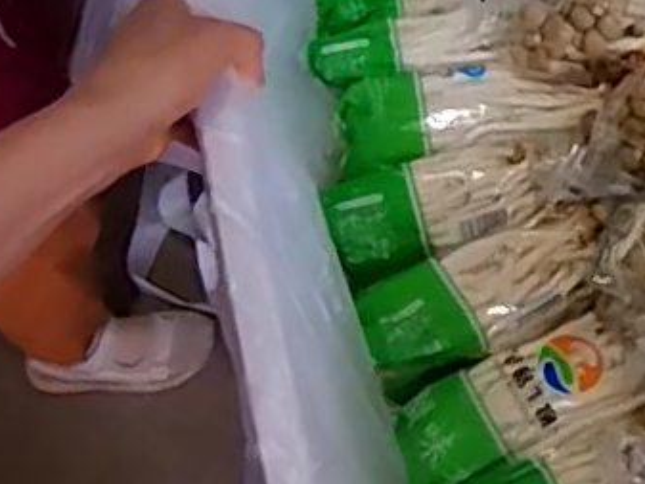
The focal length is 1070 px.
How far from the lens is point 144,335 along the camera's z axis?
140.1cm

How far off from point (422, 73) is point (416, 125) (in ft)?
0.117

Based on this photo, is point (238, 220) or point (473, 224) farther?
point (473, 224)

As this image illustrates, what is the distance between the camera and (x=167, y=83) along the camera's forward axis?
487mm

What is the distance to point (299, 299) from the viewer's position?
1.690ft

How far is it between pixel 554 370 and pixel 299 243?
188 mm

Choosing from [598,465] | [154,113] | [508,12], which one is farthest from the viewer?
[508,12]

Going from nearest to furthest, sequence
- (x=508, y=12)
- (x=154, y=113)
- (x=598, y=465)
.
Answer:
(x=154, y=113) < (x=598, y=465) < (x=508, y=12)

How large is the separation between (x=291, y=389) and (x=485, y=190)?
0.770ft

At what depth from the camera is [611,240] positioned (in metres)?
0.640

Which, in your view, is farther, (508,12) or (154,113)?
(508,12)

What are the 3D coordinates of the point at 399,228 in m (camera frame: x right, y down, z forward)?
(0.048, -0.009, 0.663)

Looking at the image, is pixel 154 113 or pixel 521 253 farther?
pixel 521 253

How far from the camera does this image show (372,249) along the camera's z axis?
0.667 metres

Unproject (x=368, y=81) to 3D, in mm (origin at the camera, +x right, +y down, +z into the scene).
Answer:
(30, -106, 700)

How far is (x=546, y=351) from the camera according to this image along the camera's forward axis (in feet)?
2.069

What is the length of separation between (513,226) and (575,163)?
5.5cm

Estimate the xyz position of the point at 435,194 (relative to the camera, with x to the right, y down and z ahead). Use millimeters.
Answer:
(71, -30, 668)

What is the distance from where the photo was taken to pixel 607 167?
65.9 centimetres

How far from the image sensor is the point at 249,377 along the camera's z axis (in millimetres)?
489

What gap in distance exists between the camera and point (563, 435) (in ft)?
2.024

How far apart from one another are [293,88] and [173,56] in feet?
0.731

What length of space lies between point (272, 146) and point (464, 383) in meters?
0.201
